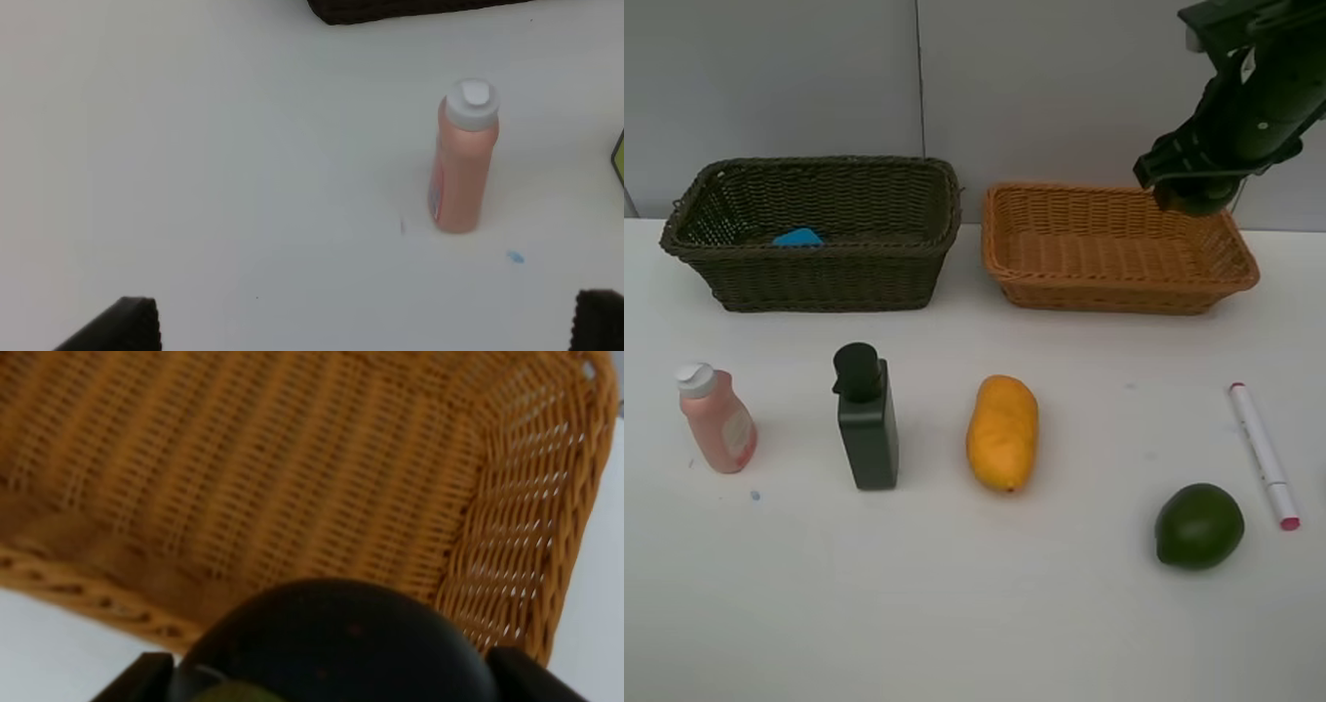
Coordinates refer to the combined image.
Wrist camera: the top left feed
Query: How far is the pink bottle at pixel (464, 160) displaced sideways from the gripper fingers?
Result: Right by 64 mm.
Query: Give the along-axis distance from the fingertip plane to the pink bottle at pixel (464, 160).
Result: 226 mm.
